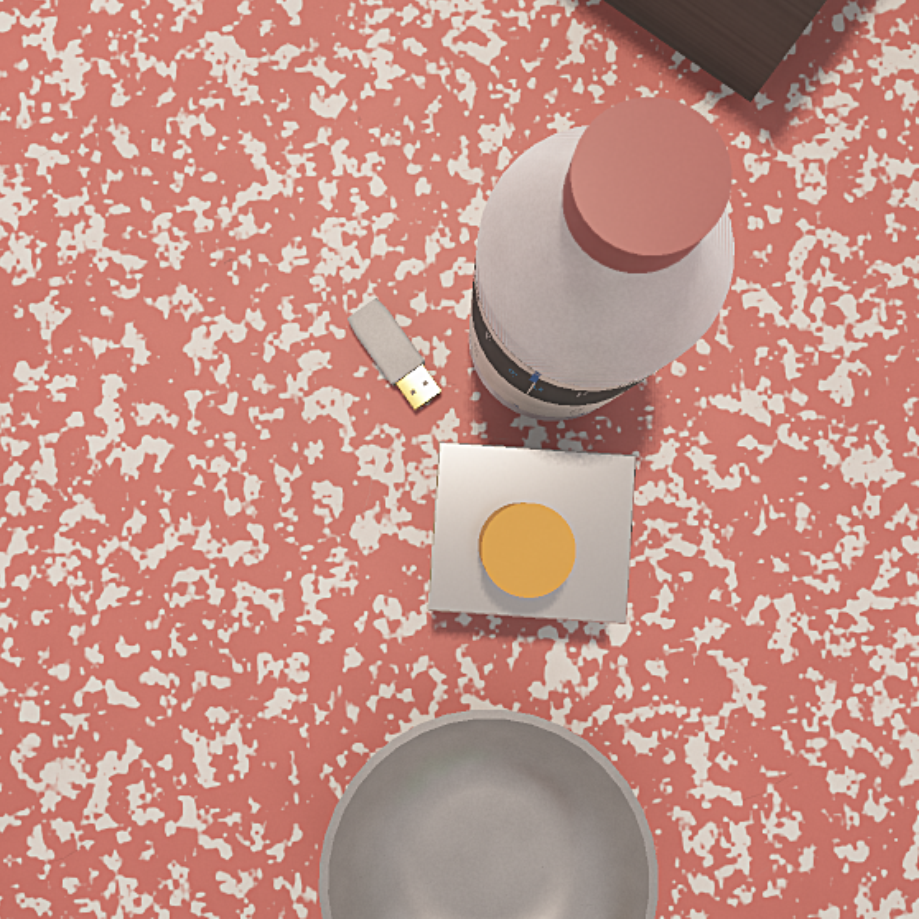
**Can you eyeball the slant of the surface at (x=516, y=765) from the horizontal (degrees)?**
about 26°

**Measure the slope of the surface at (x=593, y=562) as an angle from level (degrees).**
about 0°

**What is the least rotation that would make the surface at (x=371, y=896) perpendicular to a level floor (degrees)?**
about 46°

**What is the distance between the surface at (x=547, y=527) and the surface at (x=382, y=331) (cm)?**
about 11 cm

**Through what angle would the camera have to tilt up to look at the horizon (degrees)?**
about 87°

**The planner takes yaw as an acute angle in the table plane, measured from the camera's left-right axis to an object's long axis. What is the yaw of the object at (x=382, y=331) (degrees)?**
about 54°

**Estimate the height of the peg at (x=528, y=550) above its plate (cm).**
about 3 cm

